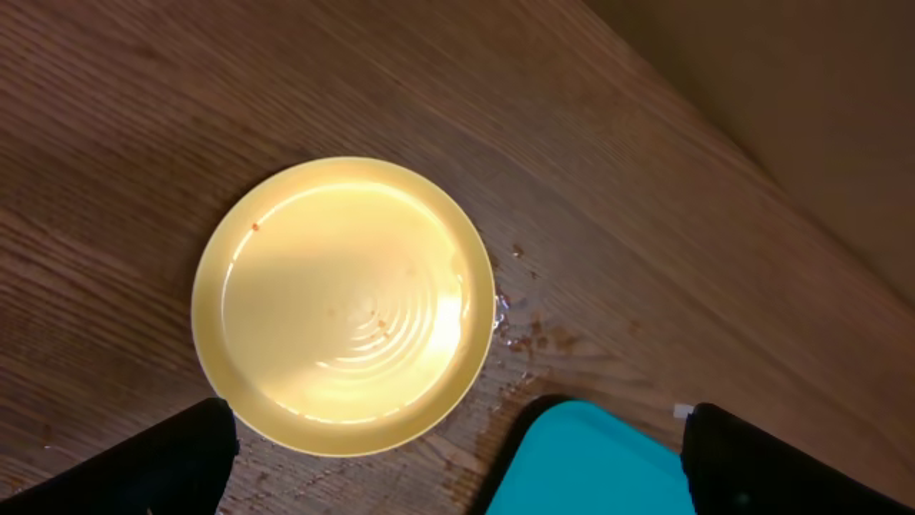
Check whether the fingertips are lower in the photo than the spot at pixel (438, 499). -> nope
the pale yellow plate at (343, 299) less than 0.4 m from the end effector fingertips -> yep
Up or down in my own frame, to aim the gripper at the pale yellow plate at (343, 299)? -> down
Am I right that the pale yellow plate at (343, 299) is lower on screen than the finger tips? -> nope
